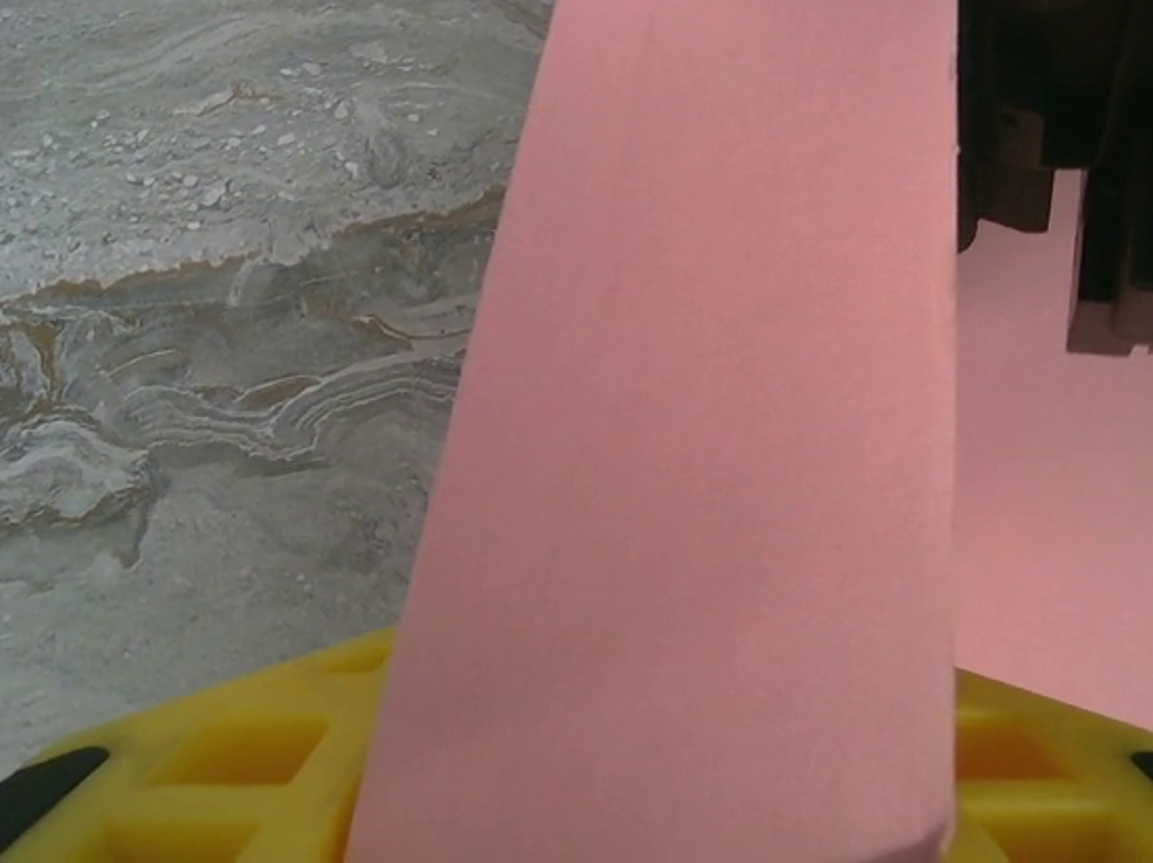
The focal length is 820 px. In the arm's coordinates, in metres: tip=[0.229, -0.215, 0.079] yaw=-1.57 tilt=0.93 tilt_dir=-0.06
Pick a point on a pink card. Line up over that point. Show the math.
Pink card: at (674, 649)
Spot straight below the gripper: (615, 671)
Error right in the image ≈ 0.000 m
Error up in the image ≈ -0.004 m
Image right, in the arm's axes = (cos(yaw), sin(yaw)) = (cos(-1.57), sin(-1.57)) = (0.001, -1.000)
Image up, in the arm's axes = (-sin(yaw), cos(yaw)) = (1.000, 0.001)
Move = error right * image right + error up * image up = 0.000 * (0.001, -1.000) + (-0.004) * (1.000, 0.001) = (-0.004, 0.000) m
New position = tip + move = (0.229, -0.215) + (-0.004, 0.000) = (0.225, -0.215) m
Length of the move = sqrt((-0.004)^2 + 0.000^2) = 0.004 m
Already lined up (within 0.02 m)? 0.004 < 0.02, so yes
